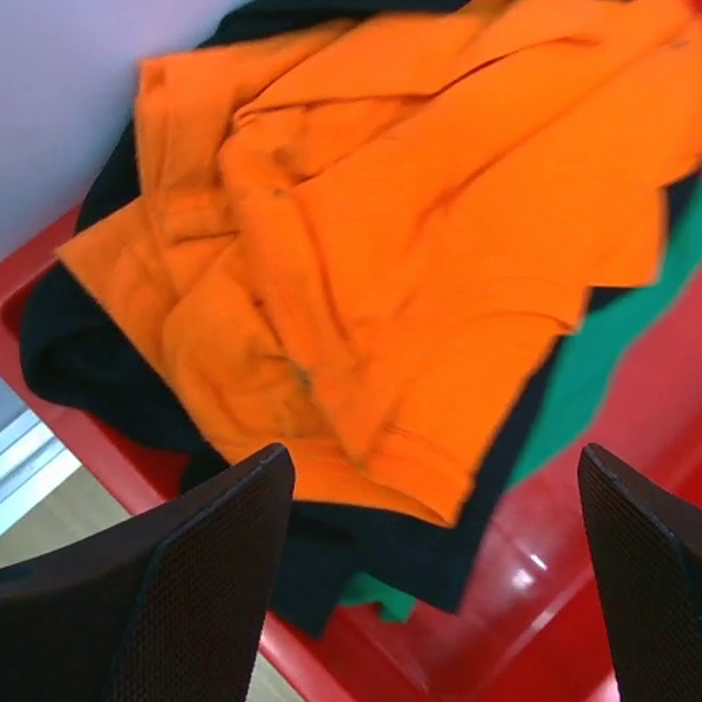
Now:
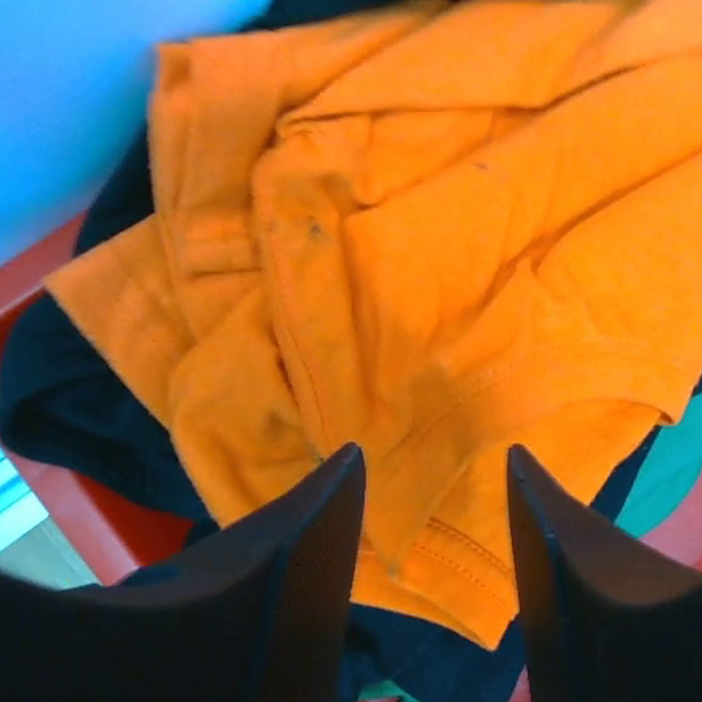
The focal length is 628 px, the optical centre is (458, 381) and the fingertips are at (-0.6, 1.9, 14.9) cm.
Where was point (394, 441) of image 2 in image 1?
[355, 357]
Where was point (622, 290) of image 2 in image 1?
[513, 227]
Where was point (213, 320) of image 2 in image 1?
[193, 278]
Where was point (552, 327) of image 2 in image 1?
[464, 258]
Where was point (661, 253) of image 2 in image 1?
[538, 196]
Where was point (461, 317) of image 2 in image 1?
[394, 256]
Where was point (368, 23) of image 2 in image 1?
[296, 38]
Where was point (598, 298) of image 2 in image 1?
[496, 234]
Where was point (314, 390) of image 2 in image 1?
[292, 318]
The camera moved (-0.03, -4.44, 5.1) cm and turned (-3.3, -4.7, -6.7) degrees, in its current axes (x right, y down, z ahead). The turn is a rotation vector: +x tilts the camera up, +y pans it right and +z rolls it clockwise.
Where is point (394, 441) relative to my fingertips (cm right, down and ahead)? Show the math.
Same point in image 1: (355, 357)
Lens distortion: small
Corrected for the turn = (355, 357) rotated by (3.3, 4.7, 6.7) degrees = (412, 312)
Parallax in y = 312 - 441 = -129 px
Pixels from centre = 312 - 381 = -69 px
Depth = (focal length * move down - pixels from centre * move ahead) / parallax = (628 * (-4.44) - (-69) * 5.1) / (-129) = (-2788.32 - (-351.9)) / (-129) = -2436.42 / (-129) = 18.9 cm
Right of the camera = (x - centre x) * depth / focal length = (394 - 458) * 18.9 / 628 = -1.9 cm
Down from the camera = (y - centre y) * depth / focal length = (441 - 381) * 18.9 / 628 = 1.8 cm
Offset = (right, down, depth) - fingertips = (-1.9, 1.8, 18.9) - (-0.6, 1.9, 14.9) = (-1.3, -0.1, 4.0) cm
Between the fingers? no
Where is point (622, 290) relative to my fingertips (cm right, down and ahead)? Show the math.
Same point in image 1: (513, 227)
Lens distortion: small
Corrected for the turn = (513, 227) rotated by (3.3, 4.7, 6.7) degrees = (587, 197)
Parallax in y = 197 - 290 = -93 px
Pixels from centre = 197 - 381 = -184 px
Depth = (focal length * move down - pixels from centre * move ahead) / parallax = (628 * (-4.44) - (-184) * 5.1) / (-93) = (-2788.32 - (-938.4)) / (-93) = -1849.92 / (-93) = 19.9 cm
Right of the camera = (x - centre x) * depth / focal length = (622 - 458) * 19.9 / 628 = 5.2 cm
Down from the camera = (y - centre y) * depth / focal length = (290 - 381) * 19.9 / 628 = -2.9 cm
Offset = (right, down, depth) - fingertips = (5.2, -2.9, 19.9) - (-0.6, 1.9, 14.9) = (5.8, -4.8, 5.0) cm
Between the fingers? no
